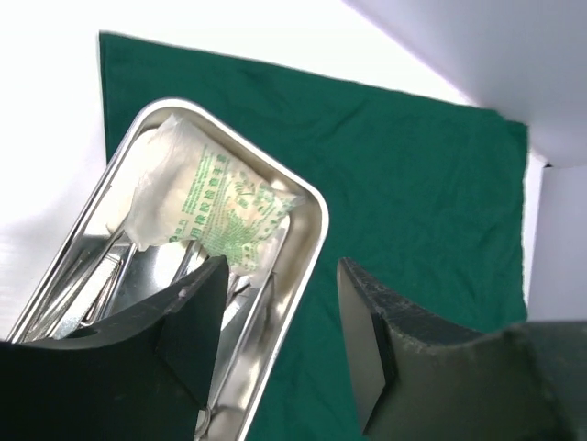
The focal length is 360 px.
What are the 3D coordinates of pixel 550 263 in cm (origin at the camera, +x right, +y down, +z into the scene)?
(44.8, 6.6, 62.5)

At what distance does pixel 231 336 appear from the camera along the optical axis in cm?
28.9

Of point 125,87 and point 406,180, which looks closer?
point 125,87

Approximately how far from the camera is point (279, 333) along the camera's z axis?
0.27m

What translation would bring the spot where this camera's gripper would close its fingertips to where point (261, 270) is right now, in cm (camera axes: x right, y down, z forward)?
(-2.3, 2.1, 14.9)

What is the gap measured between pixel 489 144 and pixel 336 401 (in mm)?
401

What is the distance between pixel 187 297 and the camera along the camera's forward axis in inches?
3.89

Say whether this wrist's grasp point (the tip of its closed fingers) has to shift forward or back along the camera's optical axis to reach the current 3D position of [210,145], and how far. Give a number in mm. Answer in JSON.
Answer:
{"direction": "forward", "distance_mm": 92}

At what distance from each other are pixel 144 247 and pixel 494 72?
437mm

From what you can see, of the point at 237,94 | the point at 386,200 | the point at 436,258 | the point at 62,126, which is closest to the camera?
the point at 62,126

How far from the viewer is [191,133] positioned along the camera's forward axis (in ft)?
0.78

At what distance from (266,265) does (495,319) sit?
0.40m

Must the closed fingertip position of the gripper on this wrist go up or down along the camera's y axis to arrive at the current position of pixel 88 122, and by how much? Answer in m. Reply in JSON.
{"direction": "up", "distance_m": 0.083}

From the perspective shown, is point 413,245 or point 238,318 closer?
point 238,318

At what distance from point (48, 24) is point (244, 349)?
0.851 ft

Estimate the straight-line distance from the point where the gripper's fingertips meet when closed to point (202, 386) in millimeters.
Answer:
60

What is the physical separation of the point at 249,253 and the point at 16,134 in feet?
0.53

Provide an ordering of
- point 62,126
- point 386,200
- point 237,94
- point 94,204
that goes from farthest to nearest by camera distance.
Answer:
point 386,200
point 237,94
point 62,126
point 94,204

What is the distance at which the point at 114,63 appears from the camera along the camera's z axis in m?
0.24

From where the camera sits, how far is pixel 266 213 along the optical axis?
265mm

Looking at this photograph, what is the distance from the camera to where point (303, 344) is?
1.077ft

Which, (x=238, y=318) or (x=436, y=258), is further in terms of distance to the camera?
(x=436, y=258)

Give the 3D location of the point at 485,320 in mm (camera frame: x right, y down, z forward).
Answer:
(270, 135, 508)

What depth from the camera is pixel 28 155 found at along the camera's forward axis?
0.21 m

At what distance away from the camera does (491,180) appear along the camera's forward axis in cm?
51.0

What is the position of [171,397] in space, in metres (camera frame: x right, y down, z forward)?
(-0.027, 0.038, 0.078)

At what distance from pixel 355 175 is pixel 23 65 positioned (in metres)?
0.27
